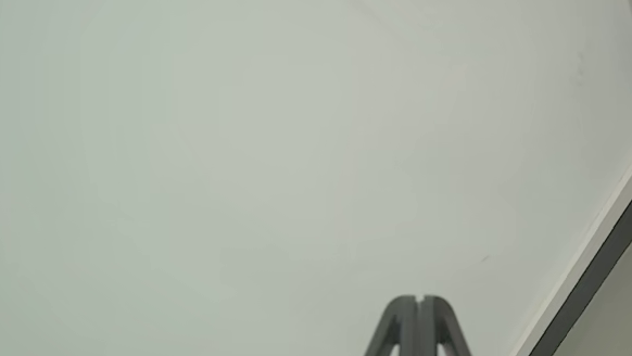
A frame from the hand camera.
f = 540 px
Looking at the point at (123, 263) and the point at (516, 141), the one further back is the point at (123, 263).
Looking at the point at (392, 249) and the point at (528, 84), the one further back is the point at (392, 249).
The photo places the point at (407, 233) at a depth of 74.8 cm.
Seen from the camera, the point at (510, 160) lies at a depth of 69.6 cm.
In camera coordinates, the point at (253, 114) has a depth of 70.1 cm.
